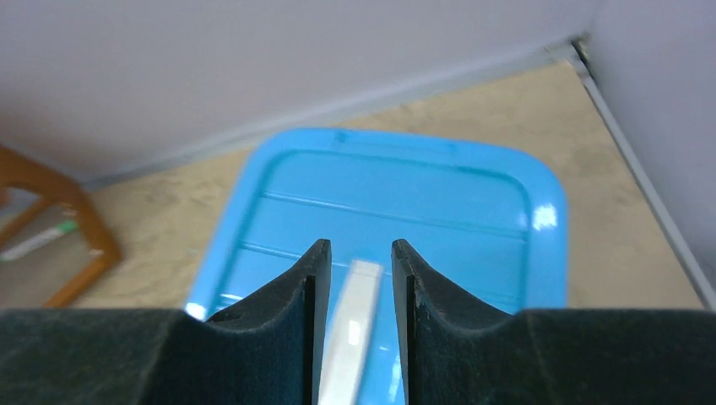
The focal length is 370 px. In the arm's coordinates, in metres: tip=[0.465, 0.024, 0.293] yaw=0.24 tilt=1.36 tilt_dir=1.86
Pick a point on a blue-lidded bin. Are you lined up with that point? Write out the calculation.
Blue-lidded bin: pixel (361, 189)
Where the gripper would land if it went straight down: (422, 331)
Error right in the picture ≈ -0.019 m
Error up in the picture ≈ 0.073 m
Picture right, in the arm's axes = (cos(yaw), sin(yaw)) = (cos(0.24), sin(0.24)) = (0.971, 0.238)
Picture up, in the arm's axes = (-sin(yaw), cos(yaw)) = (-0.238, 0.971)
Move = error right × picture right + error up × picture up = -0.019 × (0.971, 0.238) + 0.073 × (-0.238, 0.971) = (-0.036, 0.066) m
Goal = tip + move = (0.465, 0.024) + (-0.036, 0.066) = (0.429, 0.090) m
Length of the move = √((-0.036)² + 0.066²) = 0.075 m
Lined up (within 0.02 m)? 0.075 ≥ 0.02, so no
